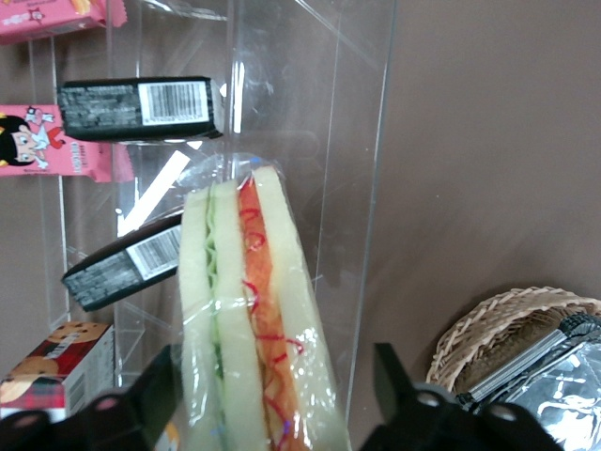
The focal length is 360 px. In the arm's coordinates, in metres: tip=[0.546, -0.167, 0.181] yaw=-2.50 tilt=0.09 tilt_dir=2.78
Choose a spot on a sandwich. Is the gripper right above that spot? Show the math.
Sandwich: pixel (249, 319)
Where the gripper would land: (281, 350)
Gap right in the image ≈ -0.012 m
Gap up in the image ≈ 0.021 m
Image right, in the arm's axes = (cos(yaw), sin(yaw)) = (cos(-2.50), sin(-2.50)) = (-0.801, -0.598)
Image up, in the arm's axes = (-sin(yaw), cos(yaw)) = (0.598, -0.801)
Move = gap right × image right + gap up × image up = -0.012 × (-0.801, -0.598) + 0.021 × (0.598, -0.801) = (0.022, -0.010) m
New position = tip + move = (0.546, -0.167) + (0.022, -0.010) = (0.568, -0.177) m
Length of the move = √(0.022² + (-0.010)²) = 0.024 m
Lined up (within 0.02 m)? 0.024 ≥ 0.02, so no
